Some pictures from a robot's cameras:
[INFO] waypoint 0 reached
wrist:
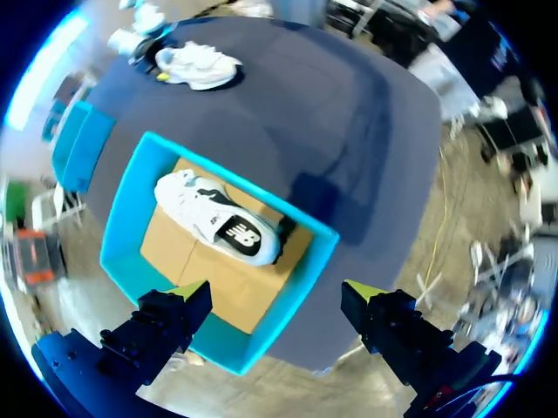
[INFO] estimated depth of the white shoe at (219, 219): 267 millimetres.
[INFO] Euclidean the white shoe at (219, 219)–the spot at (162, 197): 155 millimetres.
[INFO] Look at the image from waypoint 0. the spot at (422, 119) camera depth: 368 millimetres.
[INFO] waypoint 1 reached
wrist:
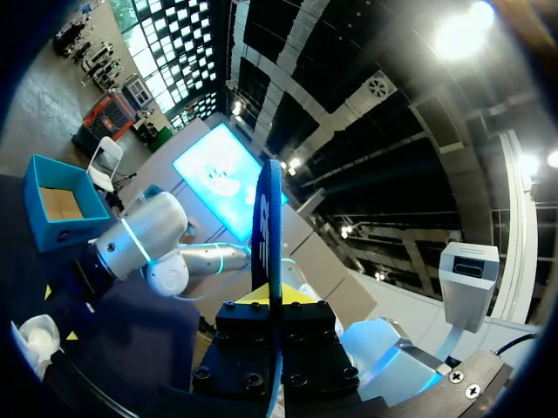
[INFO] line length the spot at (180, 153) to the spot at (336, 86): 5168 millimetres.
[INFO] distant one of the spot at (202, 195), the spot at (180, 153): The spot at (180, 153).
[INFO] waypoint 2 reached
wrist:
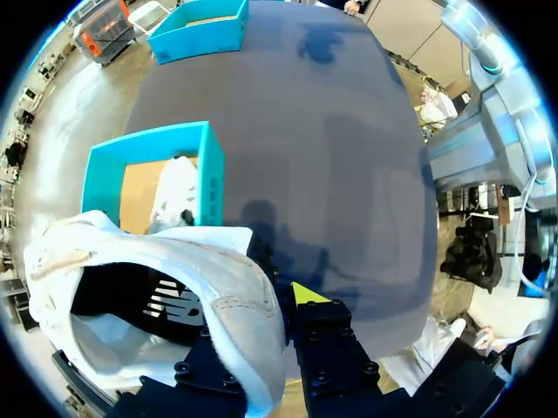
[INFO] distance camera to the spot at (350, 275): 394 millimetres.
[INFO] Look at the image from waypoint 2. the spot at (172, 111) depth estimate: 386 millimetres.
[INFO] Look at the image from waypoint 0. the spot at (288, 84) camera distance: 387 millimetres.
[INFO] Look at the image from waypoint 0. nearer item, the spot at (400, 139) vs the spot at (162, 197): The spot at (162, 197).
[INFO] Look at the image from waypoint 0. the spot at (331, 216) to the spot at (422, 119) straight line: 431 millimetres.
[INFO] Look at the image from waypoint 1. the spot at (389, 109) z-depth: 4095 millimetres.
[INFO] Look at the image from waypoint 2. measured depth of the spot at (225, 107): 400 millimetres.
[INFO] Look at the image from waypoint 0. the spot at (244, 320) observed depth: 364 millimetres.
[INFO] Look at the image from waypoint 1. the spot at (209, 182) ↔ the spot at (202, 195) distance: 138 millimetres.
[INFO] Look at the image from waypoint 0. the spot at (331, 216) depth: 371 millimetres.
